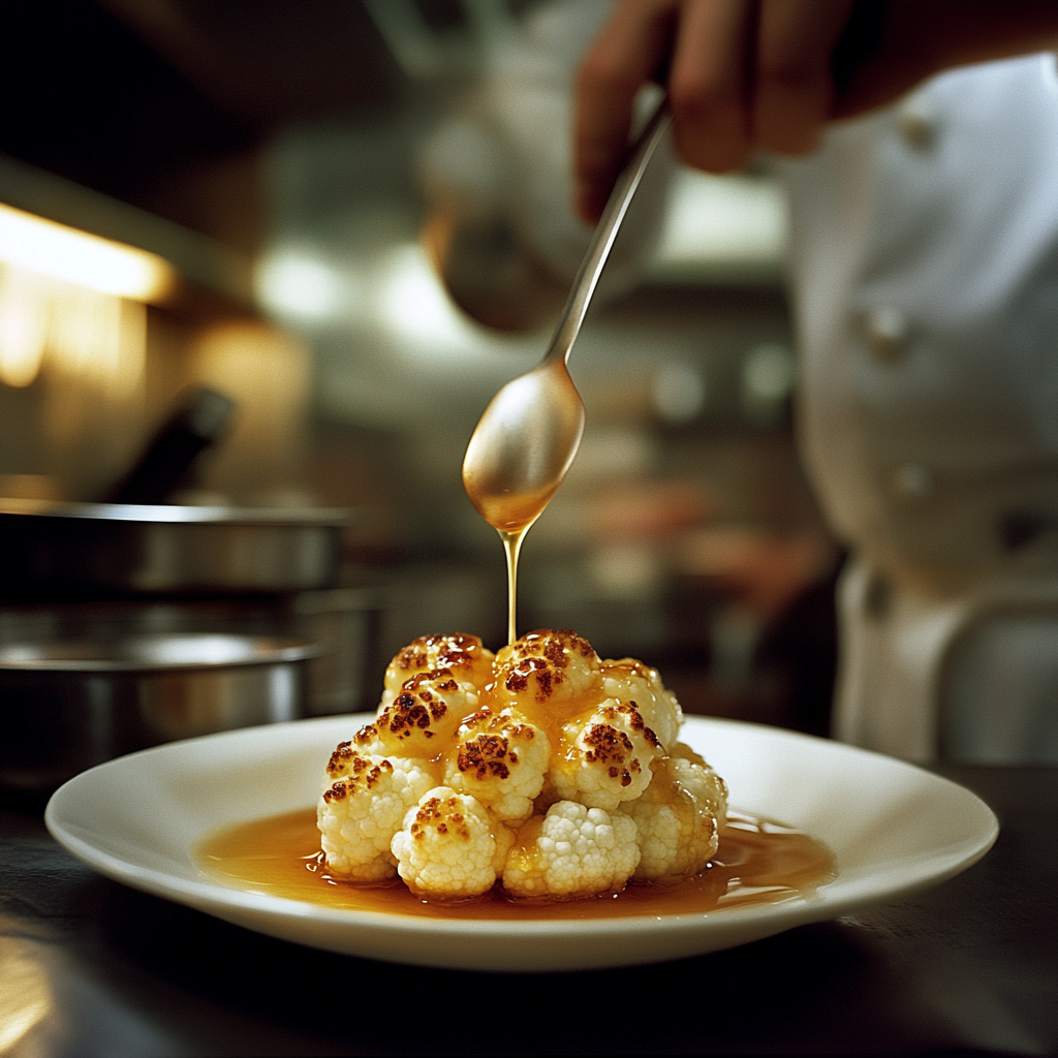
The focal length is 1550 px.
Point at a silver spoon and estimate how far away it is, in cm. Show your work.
Location: (547, 395)
Opposite edges: (514, 641), (661, 106)
Apparent span = sqrt((661 - 514)**2 + (641 - 106)**2) = 555 px
Physical span ~ 17.4 cm
Distance = focal length * physical span / apparent span = 1550 * 17.4 / 555 = 48.6 cm
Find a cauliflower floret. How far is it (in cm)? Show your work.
Location: (366, 809)
Opposite edges: (349, 878), (367, 729)
Apparent span = sqrt((367 - 349)**2 + (878 - 729)**2) = 150 px
Physical span ~ 4.1 cm
Distance = focal length * physical span / apparent span = 1550 * 4.1 / 150 = 42.4 cm
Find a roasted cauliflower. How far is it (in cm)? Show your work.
Location: (521, 776)
Opposite edges: (327, 776), (720, 779)
Apparent span = sqrt((720 - 327)**2 + (779 - 776)**2) = 393 px
Physical span ~ 10.7 cm
Distance = focal length * physical span / apparent span = 1550 * 10.7 / 393 = 42.2 cm
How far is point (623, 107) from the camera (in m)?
0.644
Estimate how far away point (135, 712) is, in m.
0.500
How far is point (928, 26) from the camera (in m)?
0.599
